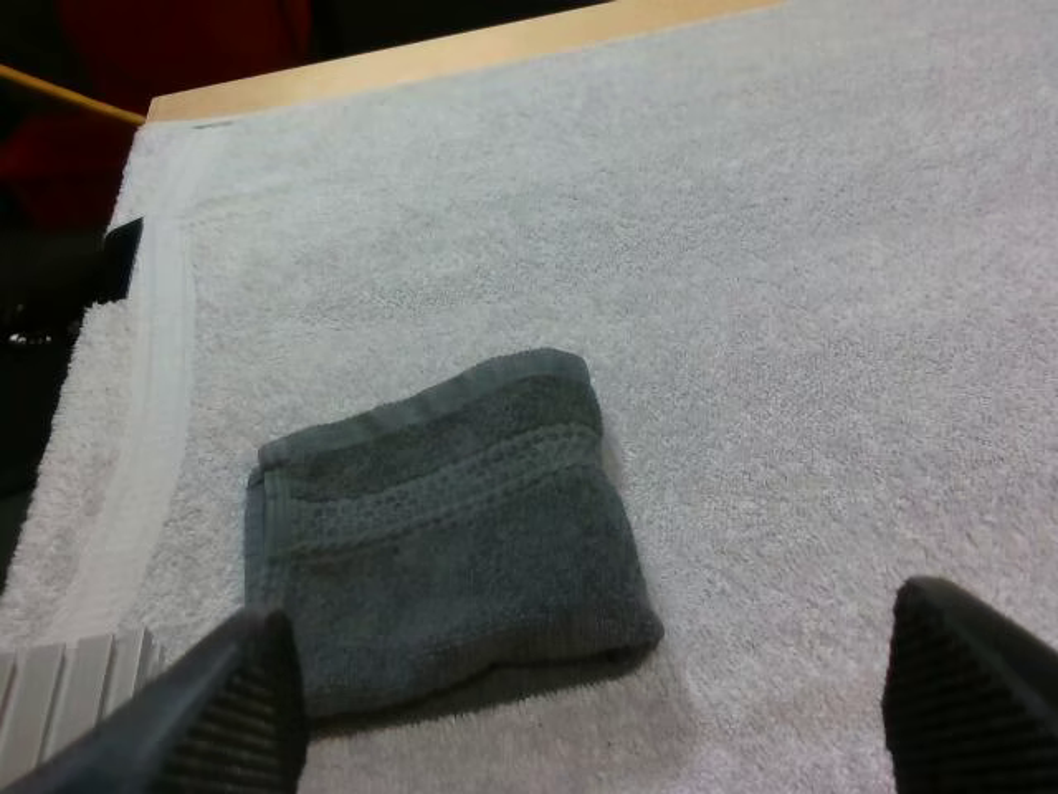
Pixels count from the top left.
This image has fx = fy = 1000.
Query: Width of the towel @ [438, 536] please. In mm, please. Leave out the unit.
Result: 139
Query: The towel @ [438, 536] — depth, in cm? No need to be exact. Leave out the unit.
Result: 37
